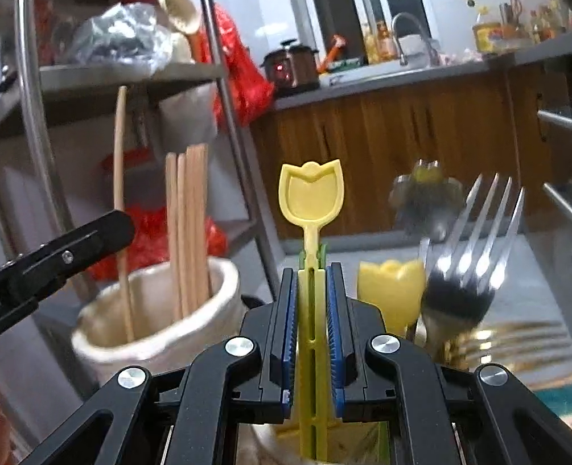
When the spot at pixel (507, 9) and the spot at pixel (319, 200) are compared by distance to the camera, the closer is the spot at pixel (319, 200).
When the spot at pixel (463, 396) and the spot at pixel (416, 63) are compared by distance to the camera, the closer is the spot at pixel (463, 396).
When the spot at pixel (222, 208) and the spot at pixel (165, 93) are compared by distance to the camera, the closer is the spot at pixel (165, 93).
